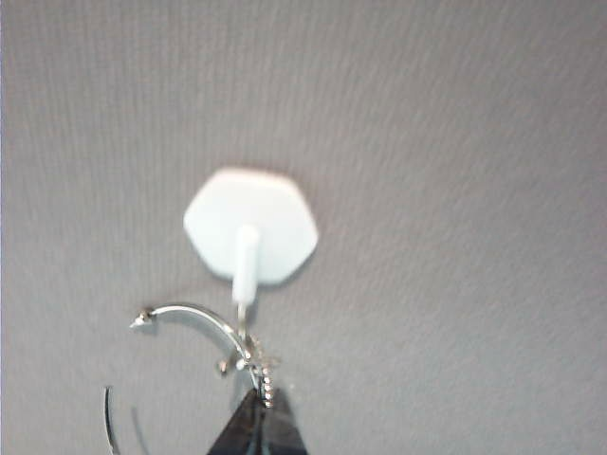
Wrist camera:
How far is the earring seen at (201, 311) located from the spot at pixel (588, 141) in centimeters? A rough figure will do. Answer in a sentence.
Taking depth into account, the earring seen at (201, 311) and the spot at pixel (588, 141) are 10 centimetres apart.

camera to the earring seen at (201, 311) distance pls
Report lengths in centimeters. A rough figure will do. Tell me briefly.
The depth of the earring seen at (201, 311) is 12 centimetres.

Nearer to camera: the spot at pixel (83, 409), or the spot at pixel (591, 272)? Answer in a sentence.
Between the spot at pixel (83, 409) and the spot at pixel (591, 272), the one closer to the camera is the spot at pixel (591, 272).

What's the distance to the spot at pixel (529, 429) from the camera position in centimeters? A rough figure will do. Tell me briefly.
The depth of the spot at pixel (529, 429) is 14 centimetres.

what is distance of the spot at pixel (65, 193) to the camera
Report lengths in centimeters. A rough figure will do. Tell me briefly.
The spot at pixel (65, 193) sits 11 centimetres from the camera.

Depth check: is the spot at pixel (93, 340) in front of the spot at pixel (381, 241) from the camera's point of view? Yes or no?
no

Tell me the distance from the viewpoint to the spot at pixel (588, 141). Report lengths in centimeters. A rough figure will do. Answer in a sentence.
Relative to the camera, the spot at pixel (588, 141) sits at a depth of 9 centimetres.

